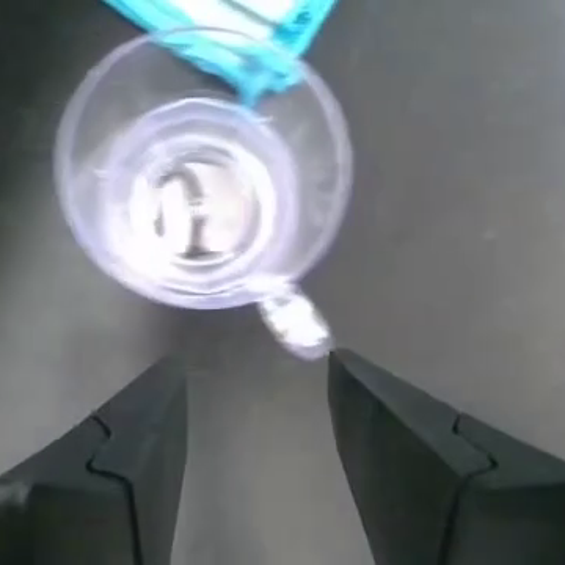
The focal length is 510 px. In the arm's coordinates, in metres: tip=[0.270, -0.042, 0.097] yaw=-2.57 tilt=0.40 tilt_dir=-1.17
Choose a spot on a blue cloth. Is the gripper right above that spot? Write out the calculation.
Blue cloth: at (289, 30)
Where the gripper would land: (222, 344)
Offset right in the picture ≈ 0.025 m
Offset up in the picture ≈ 0.124 m
Picture right, in the arm's axes = (cos(yaw), sin(yaw)) = (cos(-2.57), sin(-2.57)) = (-0.841, -0.541)
Picture up, in the arm's axes = (-sin(yaw), cos(yaw)) = (0.541, -0.841)
Move = offset right × picture right + offset up × picture up = 0.025 × (-0.841, -0.541) + 0.124 × (0.541, -0.841) = (0.046, -0.118) m
New position = tip + move = (0.270, -0.042) + (0.046, -0.118) = (0.316, -0.160) m
Distance to move = √(0.046² + (-0.118)²) = 0.127 m
Lined up (within 0.02 m)? 0.127 ≥ 0.02, so no
